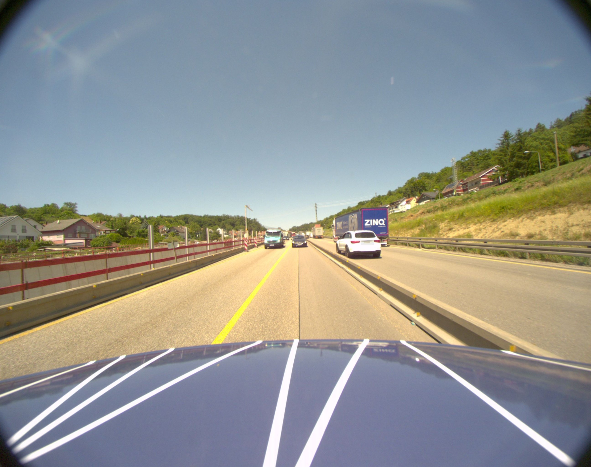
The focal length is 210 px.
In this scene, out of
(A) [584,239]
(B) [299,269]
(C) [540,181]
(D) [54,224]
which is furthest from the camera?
(D) [54,224]

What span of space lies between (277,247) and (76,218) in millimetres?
94080

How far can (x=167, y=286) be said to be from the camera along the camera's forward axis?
737 cm

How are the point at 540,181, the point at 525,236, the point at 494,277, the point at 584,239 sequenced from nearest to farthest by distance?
the point at 494,277 < the point at 584,239 < the point at 525,236 < the point at 540,181

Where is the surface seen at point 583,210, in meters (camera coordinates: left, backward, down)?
(-16.47, -11.93, -1.45)

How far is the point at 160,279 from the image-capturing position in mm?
7571

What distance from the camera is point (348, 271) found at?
7.83m

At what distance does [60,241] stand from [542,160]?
13754 centimetres

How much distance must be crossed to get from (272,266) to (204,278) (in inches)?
142

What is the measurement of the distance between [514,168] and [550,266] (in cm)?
6049

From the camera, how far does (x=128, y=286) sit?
20.0 ft

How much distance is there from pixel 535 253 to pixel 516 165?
198 feet

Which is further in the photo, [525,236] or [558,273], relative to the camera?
[525,236]

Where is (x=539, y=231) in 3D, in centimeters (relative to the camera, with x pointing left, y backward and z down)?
(-1497, -1278, -29)

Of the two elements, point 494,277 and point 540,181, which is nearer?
point 494,277

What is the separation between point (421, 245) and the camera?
54.9ft

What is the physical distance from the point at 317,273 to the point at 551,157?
65.8 m

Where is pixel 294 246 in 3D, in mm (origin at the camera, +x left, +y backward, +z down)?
(251, -26733, 1424)

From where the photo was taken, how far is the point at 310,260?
13.0 meters

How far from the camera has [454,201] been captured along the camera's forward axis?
5048cm

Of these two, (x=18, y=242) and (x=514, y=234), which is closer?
(x=514, y=234)

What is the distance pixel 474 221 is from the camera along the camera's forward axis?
18.9 meters

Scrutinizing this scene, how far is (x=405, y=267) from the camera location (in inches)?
367
